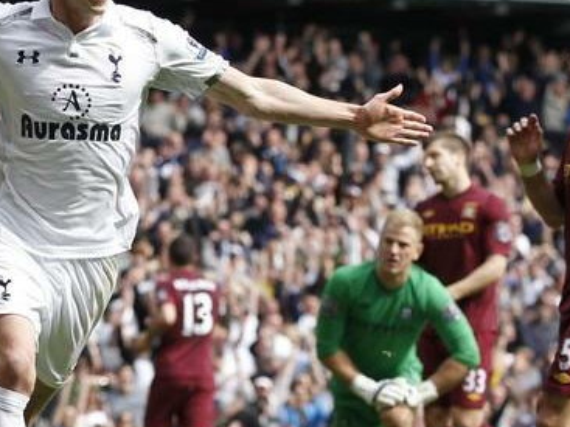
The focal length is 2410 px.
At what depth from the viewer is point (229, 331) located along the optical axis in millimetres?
23173

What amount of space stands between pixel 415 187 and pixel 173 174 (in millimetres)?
3261

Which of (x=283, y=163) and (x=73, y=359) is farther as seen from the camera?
(x=283, y=163)

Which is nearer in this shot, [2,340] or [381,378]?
[2,340]

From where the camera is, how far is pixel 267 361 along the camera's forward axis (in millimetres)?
22782

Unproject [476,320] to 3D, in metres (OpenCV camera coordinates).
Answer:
(1.22, 0.68, 15.48)

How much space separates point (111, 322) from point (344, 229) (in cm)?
456

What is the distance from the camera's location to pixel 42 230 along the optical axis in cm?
1066

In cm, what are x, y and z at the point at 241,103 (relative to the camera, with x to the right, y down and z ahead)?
(-19, -49, 1082)

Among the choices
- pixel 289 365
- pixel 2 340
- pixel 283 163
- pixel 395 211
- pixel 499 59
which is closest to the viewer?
pixel 2 340

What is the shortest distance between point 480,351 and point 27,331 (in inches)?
219

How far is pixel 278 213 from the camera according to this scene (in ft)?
85.4

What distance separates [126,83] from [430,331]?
5093 mm

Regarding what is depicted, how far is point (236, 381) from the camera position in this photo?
879 inches

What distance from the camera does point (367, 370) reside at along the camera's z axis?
47.8 feet

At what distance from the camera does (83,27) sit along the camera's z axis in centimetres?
1065

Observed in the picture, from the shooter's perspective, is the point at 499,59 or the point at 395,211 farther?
the point at 499,59

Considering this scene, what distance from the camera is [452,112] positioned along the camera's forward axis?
103 feet

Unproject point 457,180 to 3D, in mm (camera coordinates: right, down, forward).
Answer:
(1082, -205, 15194)

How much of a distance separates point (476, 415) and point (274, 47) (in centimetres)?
1652

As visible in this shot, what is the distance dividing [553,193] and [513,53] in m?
22.1

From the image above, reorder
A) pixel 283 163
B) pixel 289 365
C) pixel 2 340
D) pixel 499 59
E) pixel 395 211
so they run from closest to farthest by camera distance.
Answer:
pixel 2 340 → pixel 395 211 → pixel 289 365 → pixel 283 163 → pixel 499 59

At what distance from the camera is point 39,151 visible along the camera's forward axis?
34.7ft
